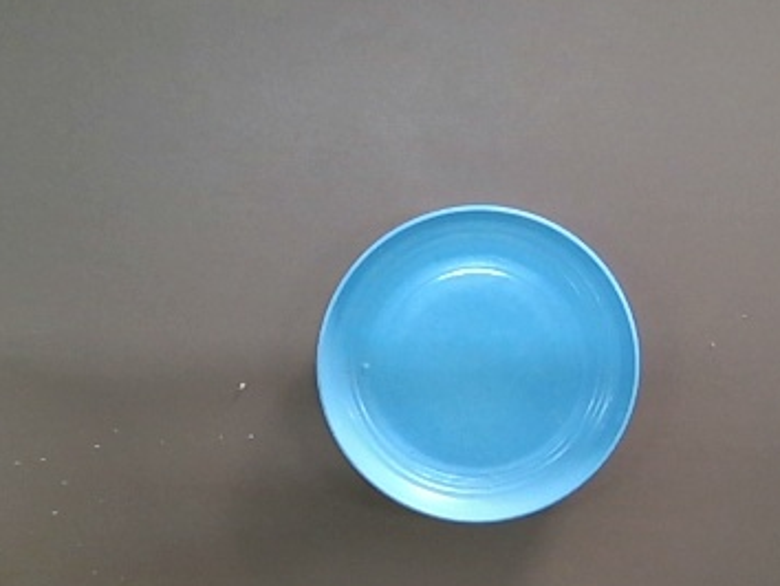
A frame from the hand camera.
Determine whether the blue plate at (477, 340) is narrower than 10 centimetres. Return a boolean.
false
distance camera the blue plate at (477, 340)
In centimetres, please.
54.2
